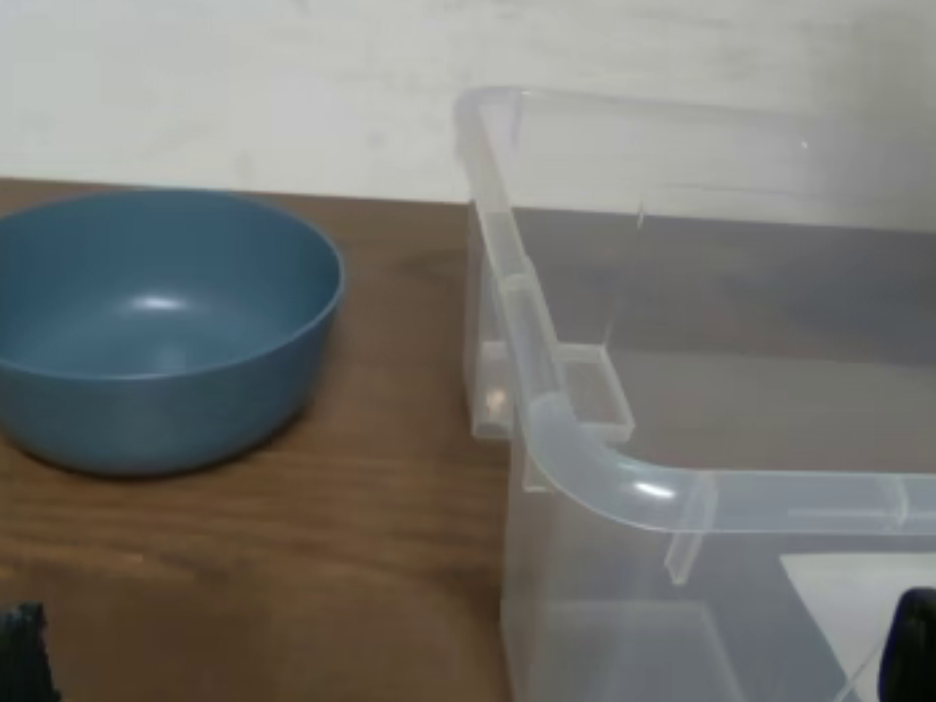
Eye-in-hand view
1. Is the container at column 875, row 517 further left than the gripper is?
No
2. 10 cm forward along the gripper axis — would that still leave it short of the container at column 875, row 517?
No
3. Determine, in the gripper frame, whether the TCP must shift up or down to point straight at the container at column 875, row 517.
Down
